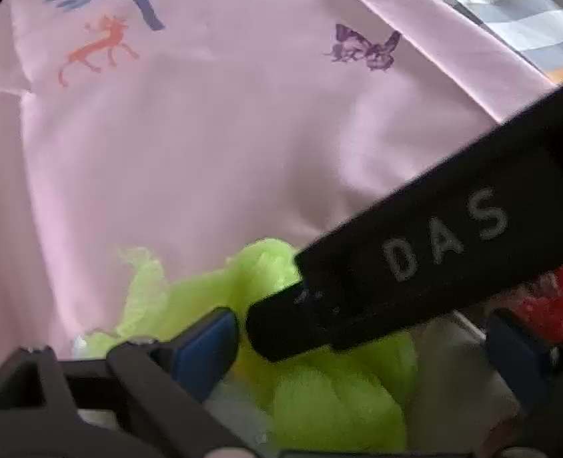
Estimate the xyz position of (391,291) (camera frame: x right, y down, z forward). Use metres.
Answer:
(0.016, 0.009, 0.071)

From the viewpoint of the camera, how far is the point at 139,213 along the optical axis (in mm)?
230

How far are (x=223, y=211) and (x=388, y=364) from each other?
117 millimetres

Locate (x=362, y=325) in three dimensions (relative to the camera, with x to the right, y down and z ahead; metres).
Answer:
(0.012, 0.015, 0.076)

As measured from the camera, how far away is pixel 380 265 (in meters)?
0.071

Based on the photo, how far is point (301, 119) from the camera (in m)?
0.263

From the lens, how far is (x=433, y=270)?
2.53 inches

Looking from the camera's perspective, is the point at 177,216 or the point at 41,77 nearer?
the point at 177,216

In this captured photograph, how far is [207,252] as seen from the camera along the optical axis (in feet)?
0.713

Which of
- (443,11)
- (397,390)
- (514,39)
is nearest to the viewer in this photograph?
(397,390)

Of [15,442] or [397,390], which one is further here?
[397,390]

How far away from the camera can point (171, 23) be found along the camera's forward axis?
32.3 centimetres

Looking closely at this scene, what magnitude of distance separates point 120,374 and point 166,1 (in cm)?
32.7

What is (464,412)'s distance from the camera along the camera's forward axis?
0.434 feet

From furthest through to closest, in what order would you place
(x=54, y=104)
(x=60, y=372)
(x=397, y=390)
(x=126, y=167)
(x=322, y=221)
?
1. (x=54, y=104)
2. (x=126, y=167)
3. (x=322, y=221)
4. (x=397, y=390)
5. (x=60, y=372)

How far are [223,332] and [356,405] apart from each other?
0.041 meters

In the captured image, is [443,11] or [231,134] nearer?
[231,134]

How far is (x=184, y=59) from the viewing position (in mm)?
299

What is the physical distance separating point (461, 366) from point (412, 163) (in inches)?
4.98

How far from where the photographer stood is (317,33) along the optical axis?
31.1cm

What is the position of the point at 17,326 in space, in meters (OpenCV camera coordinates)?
(-0.120, 0.044, 0.198)

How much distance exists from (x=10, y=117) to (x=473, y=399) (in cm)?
28.6

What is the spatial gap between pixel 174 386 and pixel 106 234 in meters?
0.154
